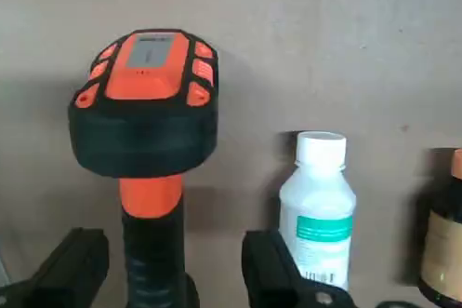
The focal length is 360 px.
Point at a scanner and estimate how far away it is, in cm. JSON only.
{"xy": [145, 146], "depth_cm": 14.4}
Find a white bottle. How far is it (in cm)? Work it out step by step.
Position in the image: (321, 211)
Opposite edges: (280, 206), (354, 213)
Size in pixels = √((354 − 280)² + (213 − 206)²) = 74 px
True size ≈ 4.3 cm
Distance = focal length × true size / size in pixels = 360 × 4.3 / 74 = 20.9 cm
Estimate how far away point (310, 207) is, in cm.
20.8
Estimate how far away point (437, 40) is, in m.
0.229
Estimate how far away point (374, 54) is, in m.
0.230
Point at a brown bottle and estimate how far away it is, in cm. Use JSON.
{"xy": [459, 244], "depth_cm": 21.5}
